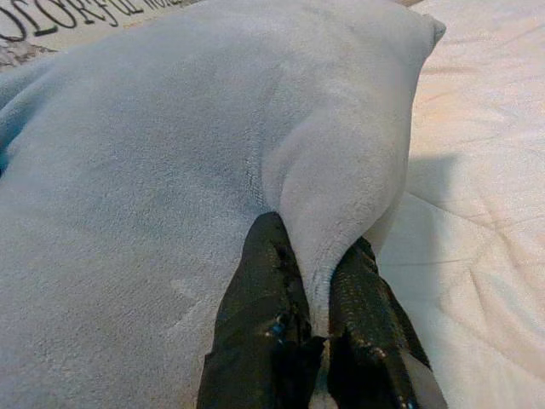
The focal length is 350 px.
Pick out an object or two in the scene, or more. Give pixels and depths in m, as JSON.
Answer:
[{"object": "pillow", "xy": [170, 170], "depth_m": 0.112}]

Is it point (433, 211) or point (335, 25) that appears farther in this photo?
point (433, 211)

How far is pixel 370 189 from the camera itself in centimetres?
7.7

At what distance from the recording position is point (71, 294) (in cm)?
9.0

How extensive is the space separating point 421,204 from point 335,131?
0.844 feet

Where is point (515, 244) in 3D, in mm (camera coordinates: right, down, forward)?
(177, 32, 251)

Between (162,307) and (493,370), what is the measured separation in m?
0.203

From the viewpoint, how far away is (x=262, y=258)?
70 mm

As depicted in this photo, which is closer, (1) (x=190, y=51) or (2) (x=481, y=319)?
(1) (x=190, y=51)

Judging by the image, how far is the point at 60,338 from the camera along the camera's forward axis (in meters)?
0.082

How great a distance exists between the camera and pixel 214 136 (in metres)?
0.114

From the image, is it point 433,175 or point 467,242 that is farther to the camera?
point 433,175

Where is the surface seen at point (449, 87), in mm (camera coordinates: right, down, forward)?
(251, -161, 489)

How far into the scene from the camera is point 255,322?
6.0 cm

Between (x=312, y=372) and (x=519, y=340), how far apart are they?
20.4 cm

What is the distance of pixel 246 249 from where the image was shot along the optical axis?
7.6 cm

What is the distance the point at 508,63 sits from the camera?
0.479 metres

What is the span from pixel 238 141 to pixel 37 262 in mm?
68
